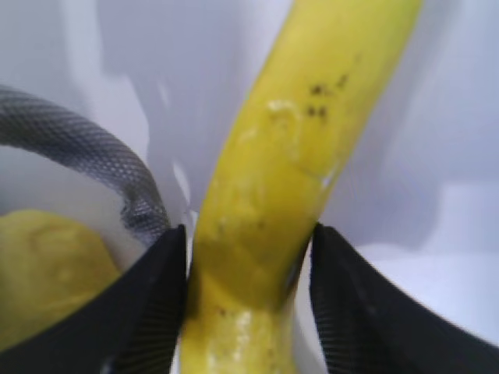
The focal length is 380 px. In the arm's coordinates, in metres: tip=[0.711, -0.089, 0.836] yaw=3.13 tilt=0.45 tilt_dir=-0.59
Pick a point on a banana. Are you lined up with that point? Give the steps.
Banana: at (321, 82)
Going straight down, the gripper lands at: (247, 253)
Offset right in the picture ≈ 0.023 m
Offset up in the picture ≈ 0.052 m
Picture right, in the arm's axes = (cos(yaw), sin(yaw)) = (cos(3.13), sin(3.13)) = (-1.000, 0.012)
Picture up, in the arm's axes = (-sin(yaw), cos(yaw)) = (-0.012, -1.000)
Move = offset right · picture right + offset up · picture up = 0.023 · (-1.000, 0.012) + 0.052 · (-0.012, -1.000) = (-0.024, -0.052) m
Goal = tip + move = (0.711, -0.089) + (-0.024, -0.052) = (0.687, -0.141) m
Length of the move = √((-0.024)² + (-0.052)²) = 0.057 m
Lined up (within 0.02 m)? 0.057 ≥ 0.02, so no
